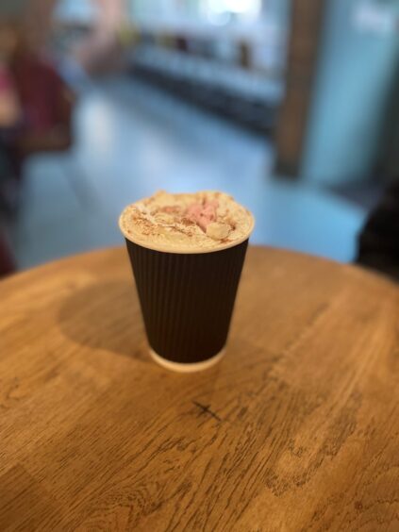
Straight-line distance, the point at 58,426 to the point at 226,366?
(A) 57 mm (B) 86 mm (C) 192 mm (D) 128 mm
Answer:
(D)
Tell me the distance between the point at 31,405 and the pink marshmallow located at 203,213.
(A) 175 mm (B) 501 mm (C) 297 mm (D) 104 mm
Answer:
(A)
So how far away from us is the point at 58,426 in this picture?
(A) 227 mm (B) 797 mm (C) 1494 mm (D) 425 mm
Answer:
(D)
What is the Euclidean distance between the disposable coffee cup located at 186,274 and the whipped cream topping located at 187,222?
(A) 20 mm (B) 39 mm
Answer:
(B)
